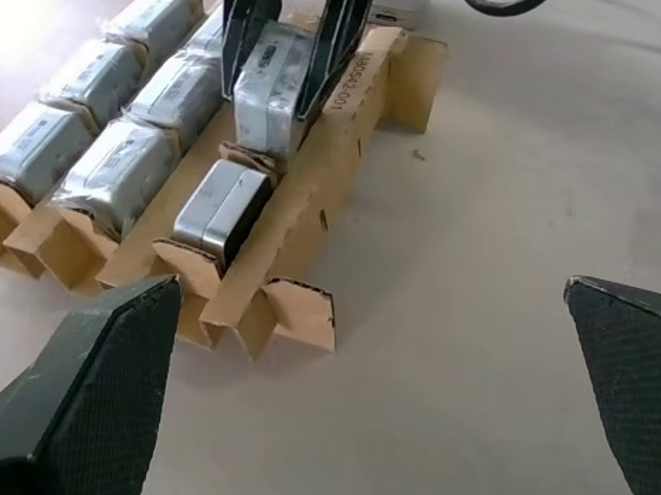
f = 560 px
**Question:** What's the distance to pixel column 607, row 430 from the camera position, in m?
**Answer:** 0.090 meters.

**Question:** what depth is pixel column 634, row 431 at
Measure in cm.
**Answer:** 8.1 centimeters.

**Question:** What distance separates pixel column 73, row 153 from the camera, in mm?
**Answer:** 234 millimeters.

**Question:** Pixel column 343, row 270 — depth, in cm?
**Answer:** 22.9 centimeters.

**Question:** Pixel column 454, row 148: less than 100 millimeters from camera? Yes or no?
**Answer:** No.

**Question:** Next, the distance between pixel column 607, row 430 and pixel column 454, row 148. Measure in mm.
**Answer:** 198 millimeters.

